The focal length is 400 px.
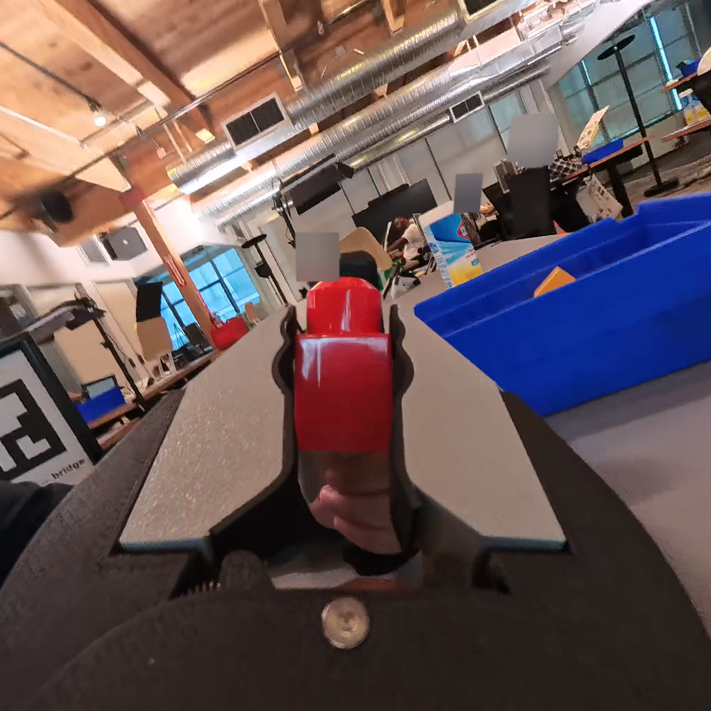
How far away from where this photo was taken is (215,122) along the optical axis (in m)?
4.509

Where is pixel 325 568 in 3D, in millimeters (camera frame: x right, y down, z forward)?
(-22, 153, 289)

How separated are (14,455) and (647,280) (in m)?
0.920

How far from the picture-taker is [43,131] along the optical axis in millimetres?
3624

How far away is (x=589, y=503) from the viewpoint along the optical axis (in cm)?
7.0

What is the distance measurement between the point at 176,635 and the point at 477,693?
0.035 metres

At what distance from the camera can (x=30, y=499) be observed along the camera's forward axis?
0.349m

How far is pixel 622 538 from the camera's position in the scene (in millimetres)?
65

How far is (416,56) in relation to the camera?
4192 mm

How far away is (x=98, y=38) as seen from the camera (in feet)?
8.767

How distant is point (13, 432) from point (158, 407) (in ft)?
2.693

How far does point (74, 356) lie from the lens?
13.606ft

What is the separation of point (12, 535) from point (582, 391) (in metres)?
0.485

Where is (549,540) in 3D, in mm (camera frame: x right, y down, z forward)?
(30, 29, 65)

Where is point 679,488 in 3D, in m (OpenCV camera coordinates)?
(0.174, 0.071, 0.222)

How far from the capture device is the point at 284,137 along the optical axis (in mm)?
4426

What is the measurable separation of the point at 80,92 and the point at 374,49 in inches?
111.19
